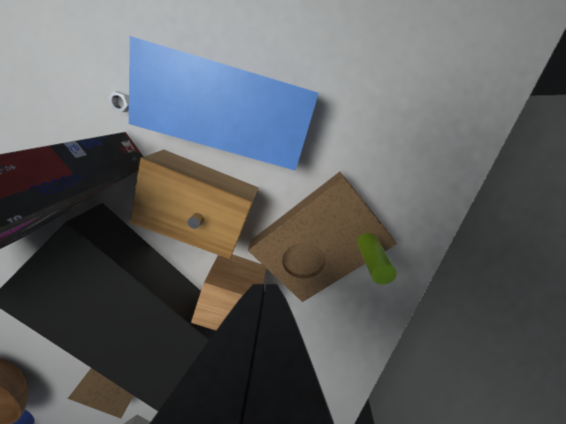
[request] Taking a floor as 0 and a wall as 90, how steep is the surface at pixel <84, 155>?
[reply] 90 degrees.
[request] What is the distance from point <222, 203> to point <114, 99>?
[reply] 0.086 m.
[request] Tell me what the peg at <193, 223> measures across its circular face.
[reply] 0.007 m.
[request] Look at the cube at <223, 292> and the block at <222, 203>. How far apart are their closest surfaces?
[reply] 0.014 m.
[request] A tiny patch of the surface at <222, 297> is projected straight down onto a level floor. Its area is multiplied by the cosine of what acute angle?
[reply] 0 degrees.
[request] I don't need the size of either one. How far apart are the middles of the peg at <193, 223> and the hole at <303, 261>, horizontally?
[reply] 0.072 m.
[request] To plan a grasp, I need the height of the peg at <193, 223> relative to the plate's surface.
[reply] 0.006 m.
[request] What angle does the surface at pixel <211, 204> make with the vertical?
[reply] 90 degrees.
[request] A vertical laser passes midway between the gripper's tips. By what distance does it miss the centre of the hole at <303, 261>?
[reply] 0.027 m.
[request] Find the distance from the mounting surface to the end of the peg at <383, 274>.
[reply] 0.033 m.
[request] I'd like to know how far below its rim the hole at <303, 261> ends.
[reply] 0.004 m.
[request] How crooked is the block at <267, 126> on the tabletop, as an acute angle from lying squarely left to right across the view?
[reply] 15 degrees.
